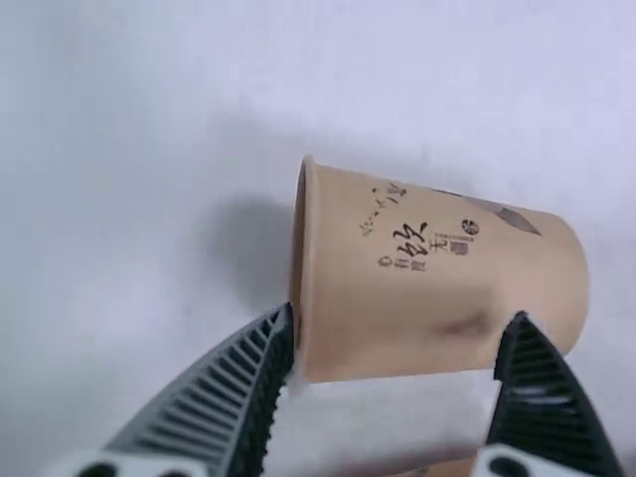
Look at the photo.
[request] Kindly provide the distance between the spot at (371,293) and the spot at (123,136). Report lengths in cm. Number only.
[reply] 11.4
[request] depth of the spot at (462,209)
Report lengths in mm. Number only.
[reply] 132
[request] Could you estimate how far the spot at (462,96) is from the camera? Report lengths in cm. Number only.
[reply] 17.2
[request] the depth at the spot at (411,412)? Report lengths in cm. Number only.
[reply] 17.5
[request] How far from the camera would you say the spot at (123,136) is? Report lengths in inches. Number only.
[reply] 6.7
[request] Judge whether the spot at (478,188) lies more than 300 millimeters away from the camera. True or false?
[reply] false
